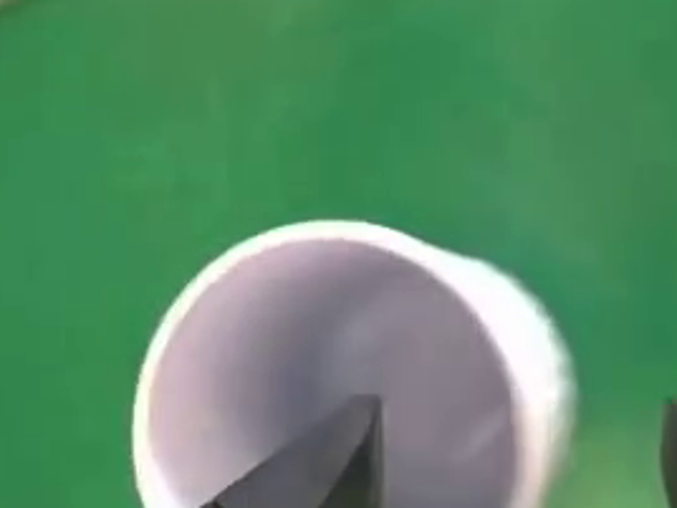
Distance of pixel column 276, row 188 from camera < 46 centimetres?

yes

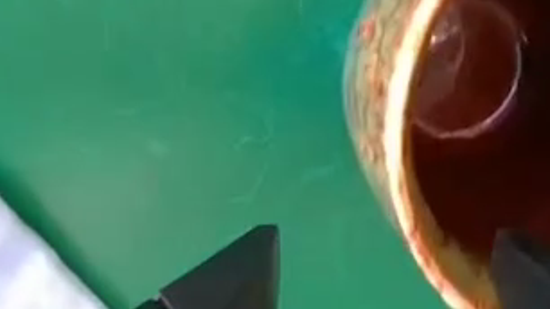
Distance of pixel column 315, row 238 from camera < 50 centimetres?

yes

